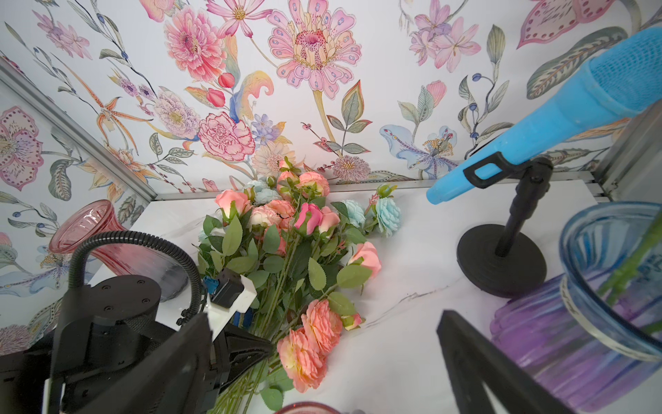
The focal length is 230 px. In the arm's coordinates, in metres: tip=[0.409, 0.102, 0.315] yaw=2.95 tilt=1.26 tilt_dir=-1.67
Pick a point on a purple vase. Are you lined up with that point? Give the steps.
Purple vase: at (537, 339)
Where the gripper would land if lowered straight down: (388, 408)
Offset right in the picture: about 0.164 m
Offset up in the picture: about 0.041 m
Picture right, in the arm's axes = (cos(yaw), sin(yaw)) = (cos(2.95), sin(2.95)) = (-0.982, 0.190)
Picture up, in the arm's axes = (-sin(yaw), cos(yaw)) = (-0.190, -0.982)
Move = offset right * picture right + offset up * picture up = 0.164 * (-0.982, 0.190) + 0.041 * (-0.190, -0.982) = (-0.169, -0.009) m
Goal = tip + move = (0.409, 0.102) + (-0.169, -0.009) = (0.240, 0.093) m
Length of the move = sqrt((-0.169)^2 + (-0.009)^2) = 0.169 m
Lined up (within 0.02 m)? 0.169 >= 0.02, so no
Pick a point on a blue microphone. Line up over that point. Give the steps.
Blue microphone: at (573, 99)
Where the gripper would land if lowered straight down: (388, 408)
Offset right in the picture: about 0.190 m
Offset up in the picture: about 0.146 m
Picture right, in the arm's axes = (cos(yaw), sin(yaw)) = (cos(2.95), sin(2.95)) = (-0.982, 0.190)
Picture up, in the arm's axes = (-sin(yaw), cos(yaw)) = (-0.190, -0.982)
Move = offset right * picture right + offset up * picture up = 0.190 * (-0.982, 0.190) + 0.146 * (-0.190, -0.982) = (-0.214, -0.107) m
Goal = tip + move = (0.409, 0.102) + (-0.214, -0.107) = (0.195, -0.005) m
Length of the move = sqrt((-0.214)^2 + (-0.107)^2) = 0.239 m
Lined up before the move (within 0.02 m)? 0.239 >= 0.02, so no
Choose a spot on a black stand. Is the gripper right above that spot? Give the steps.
Black stand: at (501, 265)
Where the gripper would land if lowered straight down: (388, 408)
Offset right in the picture: about 0.197 m
Offset up in the picture: about 0.149 m
Picture right, in the arm's axes = (cos(yaw), sin(yaw)) = (cos(2.95), sin(2.95)) = (-0.982, 0.190)
Picture up, in the arm's axes = (-sin(yaw), cos(yaw)) = (-0.190, -0.982)
Move = offset right * picture right + offset up * picture up = 0.197 * (-0.982, 0.190) + 0.149 * (-0.190, -0.982) = (-0.222, -0.109) m
Goal = tip + move = (0.409, 0.102) + (-0.222, -0.109) = (0.187, -0.007) m
Length of the move = sqrt((-0.222)^2 + (-0.109)^2) = 0.247 m
Lined up (within 0.02 m)? 0.247 >= 0.02, so no
